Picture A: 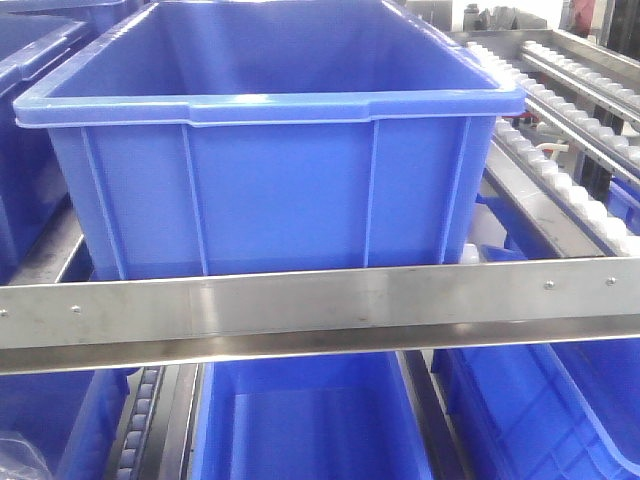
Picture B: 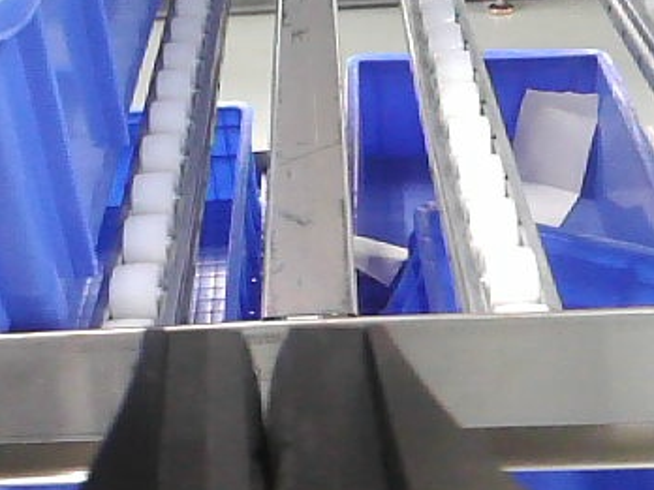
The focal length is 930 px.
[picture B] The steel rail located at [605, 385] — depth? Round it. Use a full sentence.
The steel rail located at [605, 385] lies at roughly 41 cm from the camera.
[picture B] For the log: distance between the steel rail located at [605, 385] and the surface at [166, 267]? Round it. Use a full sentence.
The actual distance between the steel rail located at [605, 385] and the surface at [166, 267] is close to 20 cm.
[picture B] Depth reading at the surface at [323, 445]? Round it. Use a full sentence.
Relative to the camera, the surface at [323, 445] sits at a depth of 9 cm.
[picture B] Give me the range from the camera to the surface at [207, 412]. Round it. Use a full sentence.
The camera sees the surface at [207, 412] at a depth of 10 cm.
